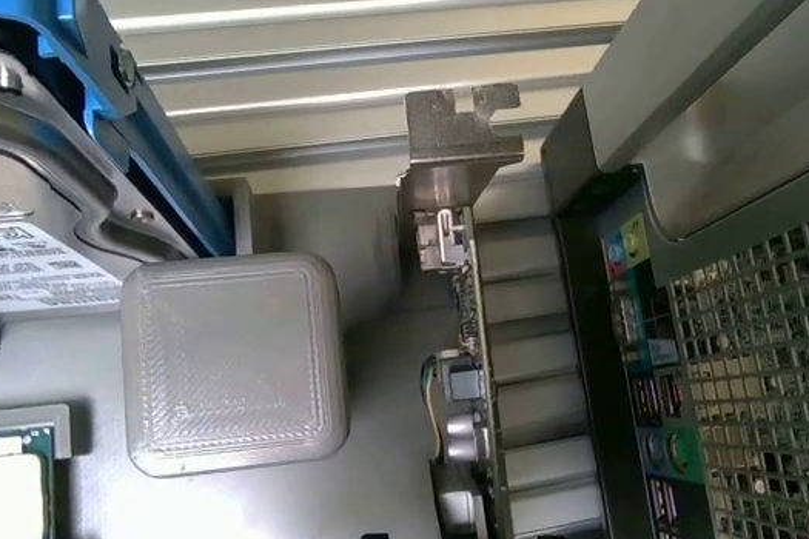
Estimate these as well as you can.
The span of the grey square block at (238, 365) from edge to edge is 1.1 in.
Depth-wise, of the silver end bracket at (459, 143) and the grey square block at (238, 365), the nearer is the grey square block.
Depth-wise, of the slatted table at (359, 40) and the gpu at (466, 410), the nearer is the gpu.
